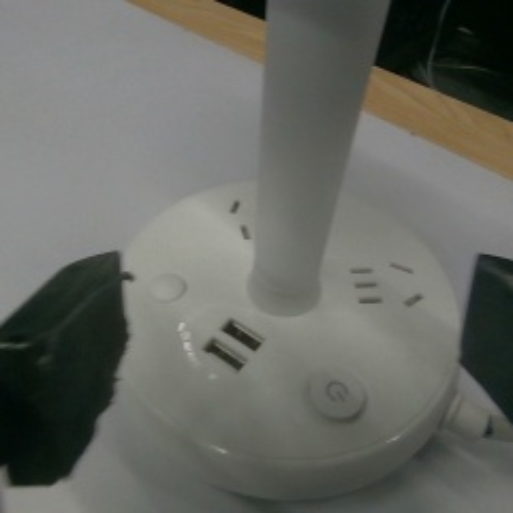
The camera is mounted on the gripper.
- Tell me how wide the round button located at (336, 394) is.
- 1.5 cm
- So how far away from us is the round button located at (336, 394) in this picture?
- 12.8 cm
